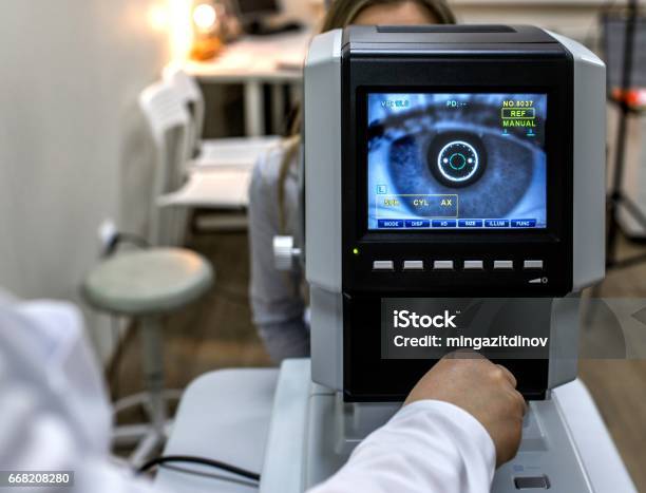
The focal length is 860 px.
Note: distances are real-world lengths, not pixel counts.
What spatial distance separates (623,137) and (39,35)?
1.87 m

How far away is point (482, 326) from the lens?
0.71 m

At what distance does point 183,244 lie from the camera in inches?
141

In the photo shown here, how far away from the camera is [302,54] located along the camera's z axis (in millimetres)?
3688

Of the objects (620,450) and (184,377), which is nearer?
(620,450)

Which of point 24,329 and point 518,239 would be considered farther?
point 518,239

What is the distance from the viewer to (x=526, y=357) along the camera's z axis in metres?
0.72

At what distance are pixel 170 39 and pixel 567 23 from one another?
2090 millimetres

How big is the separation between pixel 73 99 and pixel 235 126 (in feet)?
6.46

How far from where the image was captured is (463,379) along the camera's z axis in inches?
26.0

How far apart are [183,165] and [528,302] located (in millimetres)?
2456

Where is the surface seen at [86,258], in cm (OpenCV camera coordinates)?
(-70, 3, 252)

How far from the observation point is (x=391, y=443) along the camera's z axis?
60cm

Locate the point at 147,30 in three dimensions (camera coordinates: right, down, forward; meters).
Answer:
(-0.68, -0.83, 3.29)

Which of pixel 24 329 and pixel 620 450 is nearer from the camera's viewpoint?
pixel 24 329

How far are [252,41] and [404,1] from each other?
2.99 meters

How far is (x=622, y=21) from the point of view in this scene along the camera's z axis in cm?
284

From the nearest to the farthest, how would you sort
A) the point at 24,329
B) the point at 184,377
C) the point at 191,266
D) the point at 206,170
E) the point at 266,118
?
the point at 24,329, the point at 191,266, the point at 184,377, the point at 206,170, the point at 266,118

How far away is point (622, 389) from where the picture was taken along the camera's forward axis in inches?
99.1

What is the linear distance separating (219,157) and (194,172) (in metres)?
0.17

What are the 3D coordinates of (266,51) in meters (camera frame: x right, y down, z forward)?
(-0.26, -0.88, 3.88)

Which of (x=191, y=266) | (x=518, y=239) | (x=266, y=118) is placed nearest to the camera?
(x=518, y=239)

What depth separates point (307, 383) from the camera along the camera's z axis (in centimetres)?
94
